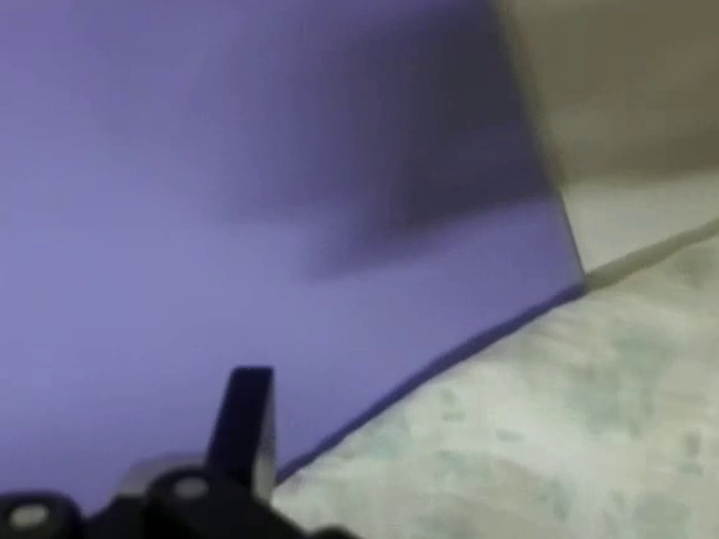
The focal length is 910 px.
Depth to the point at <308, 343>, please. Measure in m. around 0.215 m
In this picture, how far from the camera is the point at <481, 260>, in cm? around 20.4 cm
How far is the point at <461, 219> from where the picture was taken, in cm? around 20.2 cm
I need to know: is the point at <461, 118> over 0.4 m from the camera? no
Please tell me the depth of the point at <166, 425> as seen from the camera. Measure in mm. around 225 mm
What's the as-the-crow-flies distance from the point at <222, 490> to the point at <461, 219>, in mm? around 104 mm
